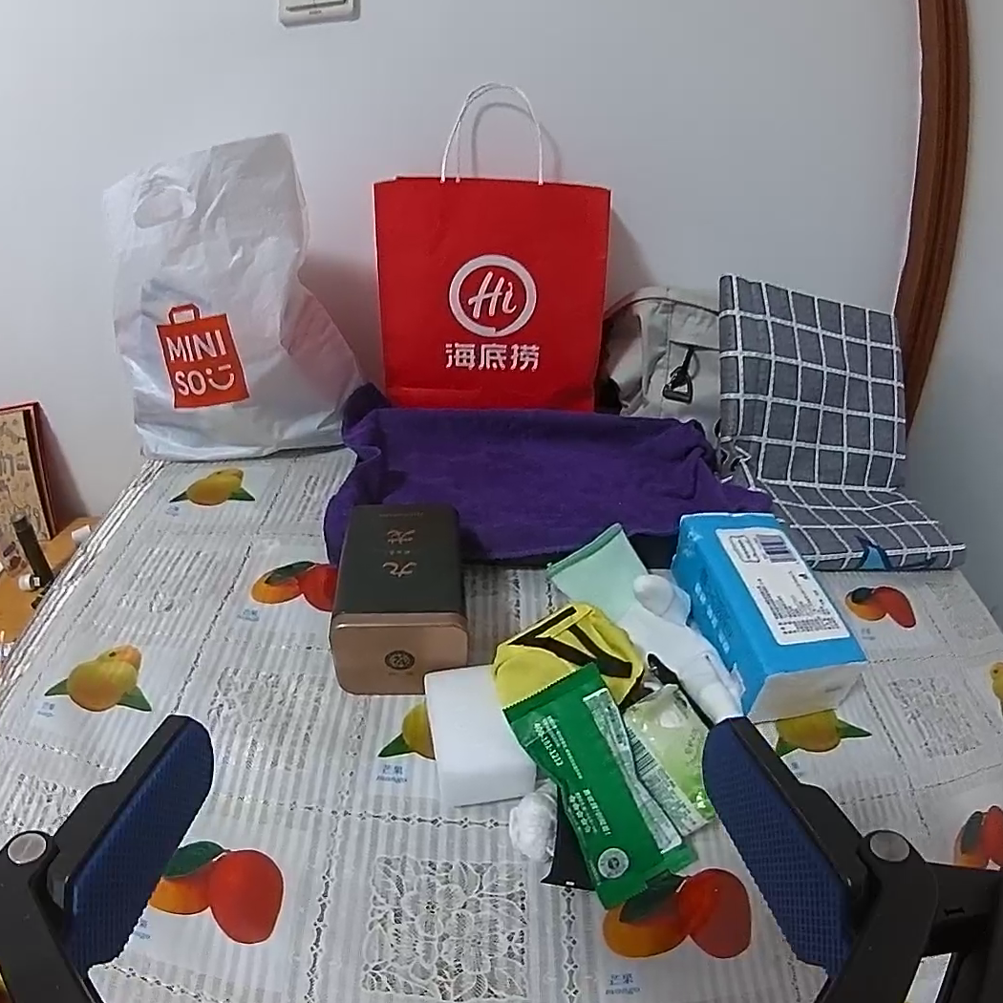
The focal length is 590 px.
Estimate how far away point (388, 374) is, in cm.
60.5
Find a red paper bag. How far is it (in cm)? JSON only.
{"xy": [494, 292], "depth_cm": 53.7}
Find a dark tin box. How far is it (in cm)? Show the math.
Location: (398, 598)
Edges: (333, 601), (466, 599)
Size in the image = sqrt((466 - 333)^2 + (601 - 599)^2) = 133 px
True size ≈ 7.9 cm
Depth = focal length * true size / size in the image = 590 * 7.9 / 133 = 35.0 cm
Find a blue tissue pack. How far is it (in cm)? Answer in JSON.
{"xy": [766, 612], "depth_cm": 34.1}
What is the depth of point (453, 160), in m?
0.552
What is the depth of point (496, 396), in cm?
60.7
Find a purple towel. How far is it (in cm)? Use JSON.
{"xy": [527, 474], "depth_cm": 56.4}
